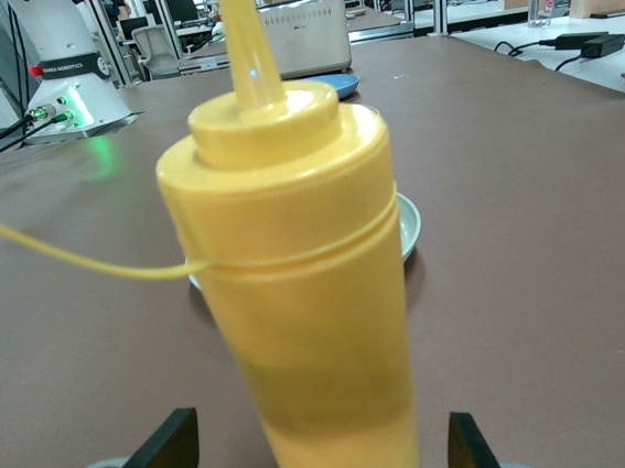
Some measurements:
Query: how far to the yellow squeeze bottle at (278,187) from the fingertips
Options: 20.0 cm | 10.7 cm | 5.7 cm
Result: 10.7 cm
